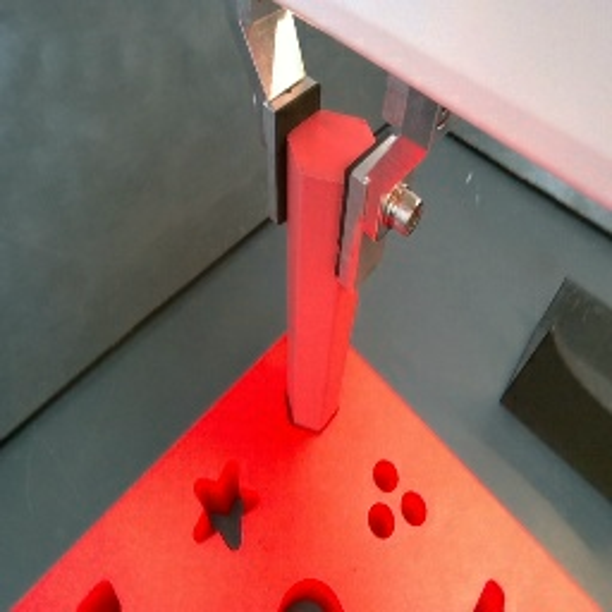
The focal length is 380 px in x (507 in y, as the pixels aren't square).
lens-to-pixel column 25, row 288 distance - 268 mm.
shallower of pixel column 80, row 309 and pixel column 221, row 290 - Pixel column 80, row 309.
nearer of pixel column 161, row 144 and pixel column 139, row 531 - Pixel column 139, row 531.
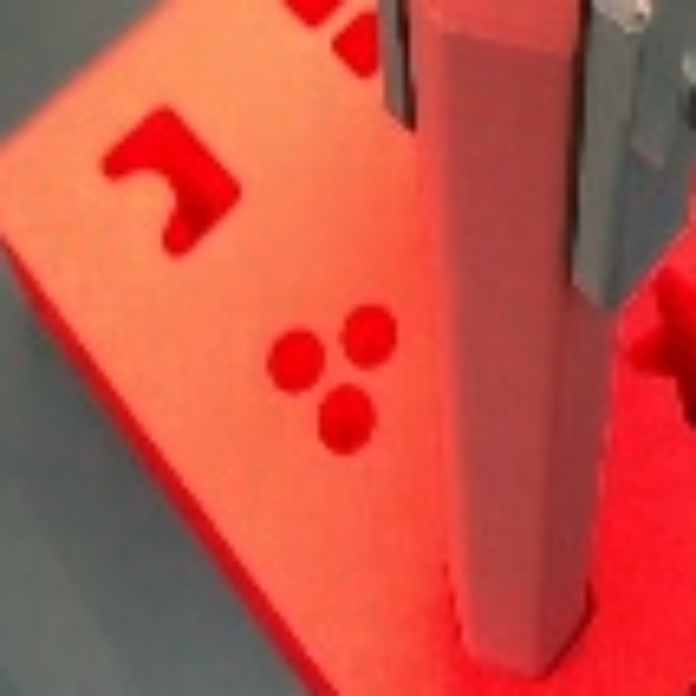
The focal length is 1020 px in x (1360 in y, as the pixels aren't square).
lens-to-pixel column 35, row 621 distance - 309 mm.
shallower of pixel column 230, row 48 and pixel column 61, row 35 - Pixel column 230, row 48.
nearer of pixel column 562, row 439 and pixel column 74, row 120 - Pixel column 562, row 439.
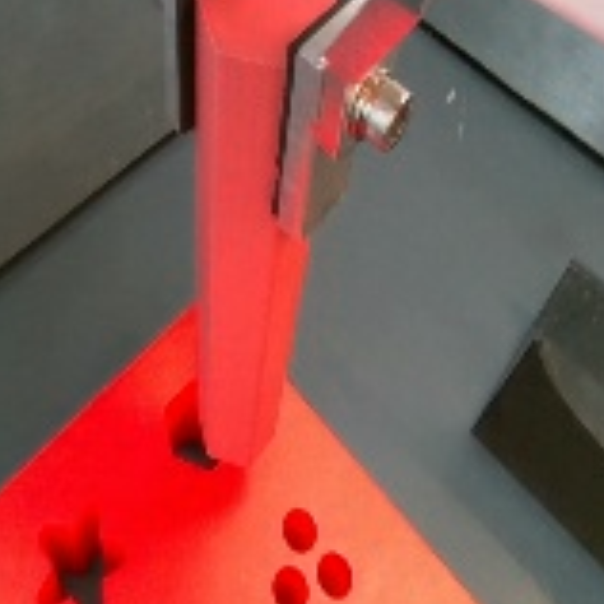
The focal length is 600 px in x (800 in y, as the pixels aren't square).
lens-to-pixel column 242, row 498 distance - 267 mm.
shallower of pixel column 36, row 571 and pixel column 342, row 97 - Pixel column 342, row 97.
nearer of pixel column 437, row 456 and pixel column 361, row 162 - Pixel column 437, row 456.
